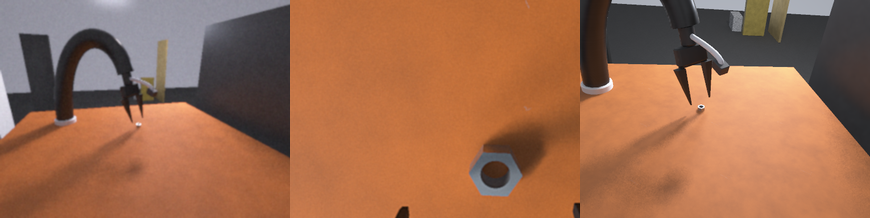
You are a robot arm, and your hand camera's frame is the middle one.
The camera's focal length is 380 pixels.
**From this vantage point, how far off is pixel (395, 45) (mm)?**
~156 mm

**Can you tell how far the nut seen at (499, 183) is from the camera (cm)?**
~15.9 cm

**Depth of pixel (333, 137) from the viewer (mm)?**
~171 mm

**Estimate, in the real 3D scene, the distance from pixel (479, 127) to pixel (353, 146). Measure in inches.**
~2.2 in

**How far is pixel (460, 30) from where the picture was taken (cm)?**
~15.1 cm

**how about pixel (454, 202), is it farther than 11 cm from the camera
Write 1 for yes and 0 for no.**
1

